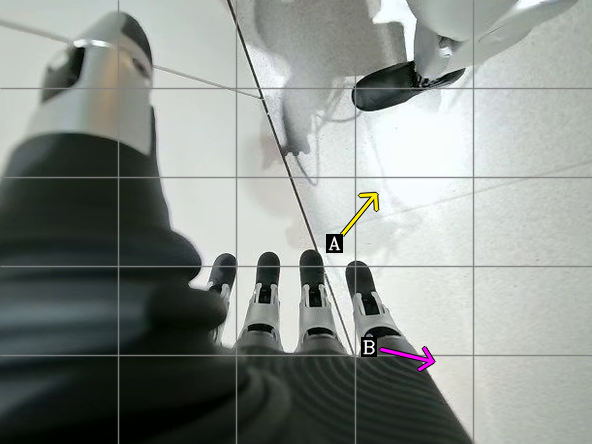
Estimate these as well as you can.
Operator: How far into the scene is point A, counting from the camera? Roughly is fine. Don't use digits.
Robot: Six hundred fourteen millimetres
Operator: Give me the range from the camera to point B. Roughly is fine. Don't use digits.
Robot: Seven hundred two millimetres
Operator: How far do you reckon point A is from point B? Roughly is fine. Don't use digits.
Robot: Three hundred eighty-three millimetres
